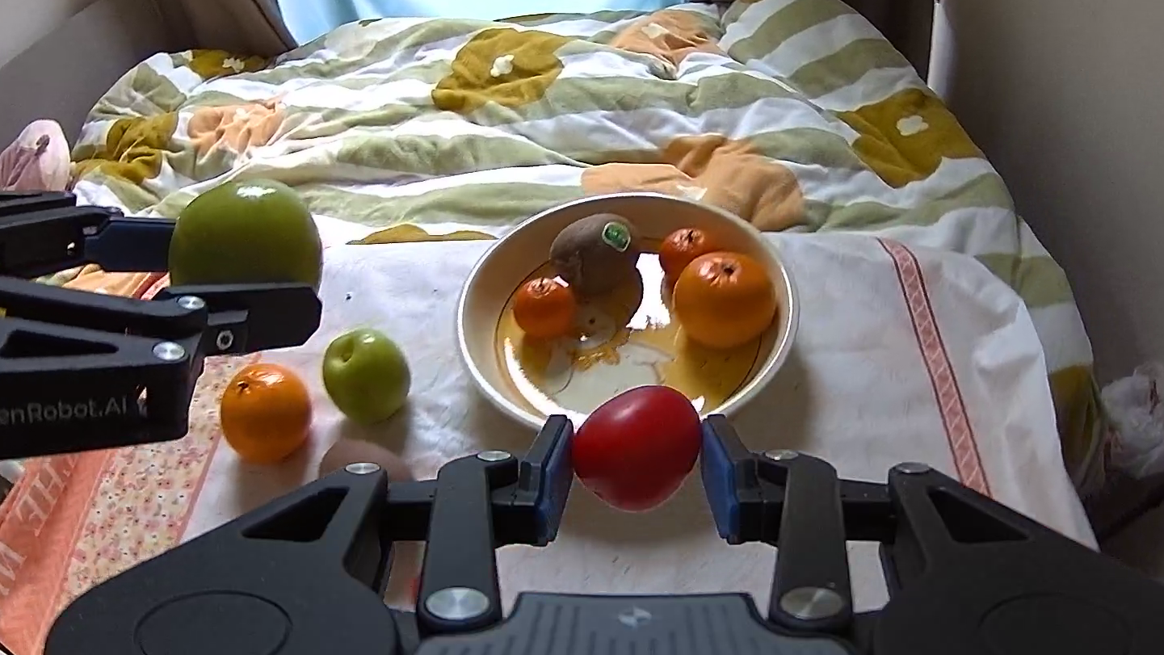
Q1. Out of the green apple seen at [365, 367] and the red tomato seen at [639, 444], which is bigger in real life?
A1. The green apple

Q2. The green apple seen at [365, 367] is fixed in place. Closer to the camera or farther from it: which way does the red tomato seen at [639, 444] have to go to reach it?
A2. Farther

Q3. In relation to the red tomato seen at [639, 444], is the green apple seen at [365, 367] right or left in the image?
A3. Left

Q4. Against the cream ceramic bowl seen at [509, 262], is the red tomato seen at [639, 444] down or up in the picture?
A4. Down

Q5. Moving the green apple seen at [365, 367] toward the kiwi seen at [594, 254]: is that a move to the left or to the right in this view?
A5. Right

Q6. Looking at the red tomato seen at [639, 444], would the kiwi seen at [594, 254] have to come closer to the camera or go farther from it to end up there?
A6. Closer

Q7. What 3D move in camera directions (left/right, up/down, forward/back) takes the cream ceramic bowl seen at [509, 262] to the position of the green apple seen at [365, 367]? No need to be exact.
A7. Left 66 millimeters; down 61 millimeters; back 84 millimeters

